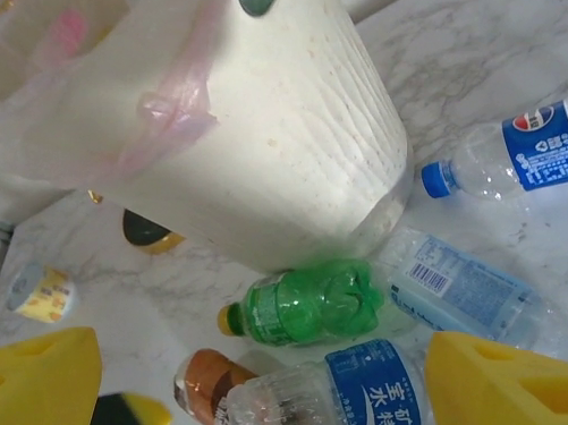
Seen from the wrist camera, should the robot steer its gripper right or left to retreat from the barcode?
A: left B: right
Answer: A
To increase the gap between the green bottle at (327, 302) and the barcode by moving only the green bottle at (327, 302), do I sweep it right or left in the image?
A: left B: right
Answer: A
